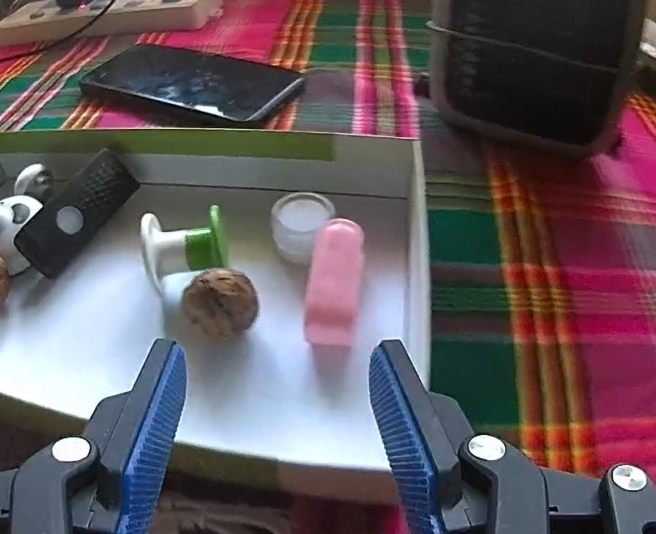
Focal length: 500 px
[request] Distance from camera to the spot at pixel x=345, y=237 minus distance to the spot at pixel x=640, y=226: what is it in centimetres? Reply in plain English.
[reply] -4.2 centimeters, approximately.
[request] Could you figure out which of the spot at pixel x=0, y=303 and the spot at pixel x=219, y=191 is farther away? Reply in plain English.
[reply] Looks like the spot at pixel x=219, y=191.
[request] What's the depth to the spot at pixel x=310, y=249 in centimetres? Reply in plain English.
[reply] Roughly 20.3 centimeters.
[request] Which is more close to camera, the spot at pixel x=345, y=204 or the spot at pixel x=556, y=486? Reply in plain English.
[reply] Looks like the spot at pixel x=556, y=486.
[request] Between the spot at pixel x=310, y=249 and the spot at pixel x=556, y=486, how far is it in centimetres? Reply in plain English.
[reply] Estimated: 14.2 centimeters.
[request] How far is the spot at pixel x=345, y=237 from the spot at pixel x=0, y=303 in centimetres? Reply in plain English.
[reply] 15.3 centimeters
